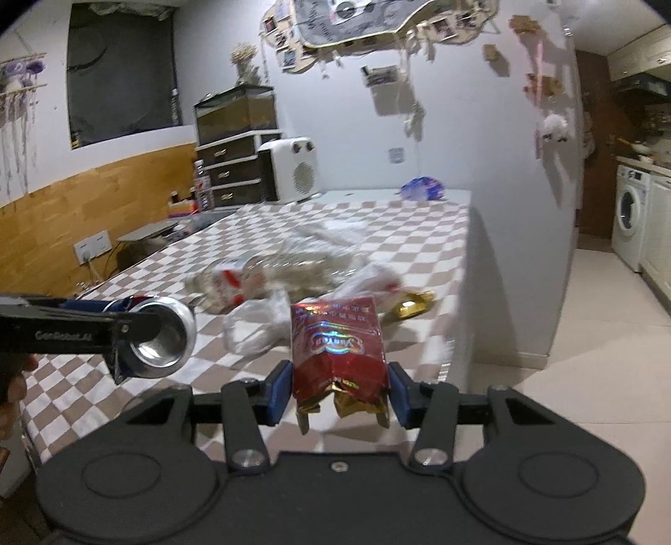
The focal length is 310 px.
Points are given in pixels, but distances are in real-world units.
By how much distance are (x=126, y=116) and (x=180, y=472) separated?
1.645 meters

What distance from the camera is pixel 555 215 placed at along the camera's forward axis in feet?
2.945

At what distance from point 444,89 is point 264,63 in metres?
0.772

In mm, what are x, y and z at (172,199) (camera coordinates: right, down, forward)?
(-821, -445, 1299)

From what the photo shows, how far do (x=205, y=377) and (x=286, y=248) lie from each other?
23.6cm

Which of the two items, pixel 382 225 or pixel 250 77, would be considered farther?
pixel 250 77

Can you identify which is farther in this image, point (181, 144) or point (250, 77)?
point (181, 144)

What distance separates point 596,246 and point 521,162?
2.241 m

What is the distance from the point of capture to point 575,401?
0.957m

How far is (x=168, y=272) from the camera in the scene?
59.5 centimetres

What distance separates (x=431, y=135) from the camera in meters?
0.970

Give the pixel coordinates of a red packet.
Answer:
(338, 348)

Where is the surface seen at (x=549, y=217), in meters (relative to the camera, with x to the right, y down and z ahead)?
(0.737, -0.263, 0.913)

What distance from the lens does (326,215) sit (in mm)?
823

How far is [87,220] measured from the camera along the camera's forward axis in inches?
36.16

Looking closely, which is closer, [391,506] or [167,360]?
[391,506]

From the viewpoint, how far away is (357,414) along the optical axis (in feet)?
0.744

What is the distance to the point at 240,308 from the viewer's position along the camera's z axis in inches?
12.13
